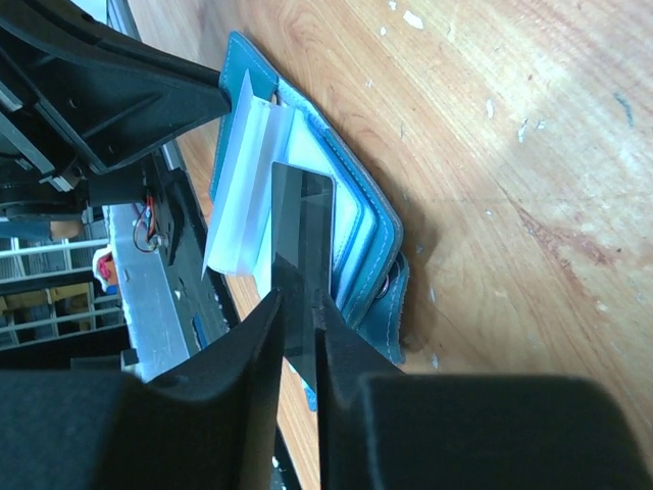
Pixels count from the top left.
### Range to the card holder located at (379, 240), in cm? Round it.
13 centimetres

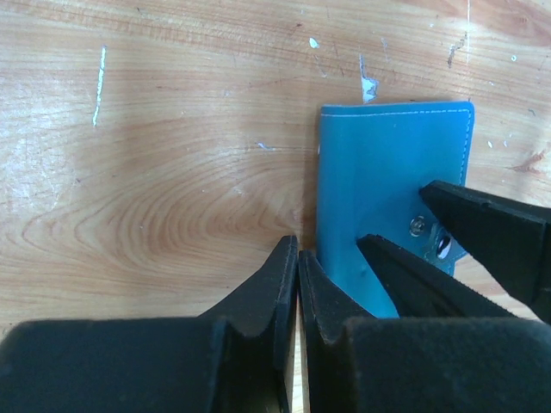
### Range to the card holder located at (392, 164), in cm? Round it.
15 centimetres

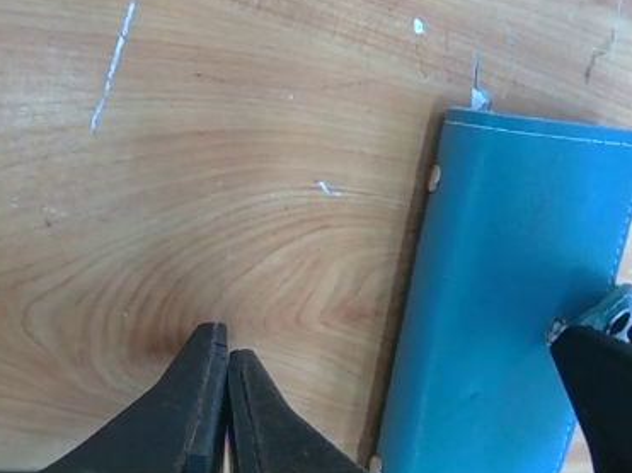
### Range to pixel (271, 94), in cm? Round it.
14 centimetres

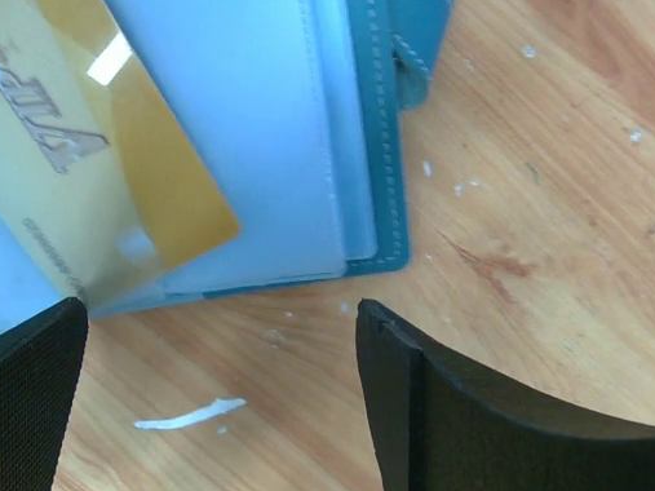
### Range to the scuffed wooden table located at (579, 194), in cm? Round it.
17 centimetres

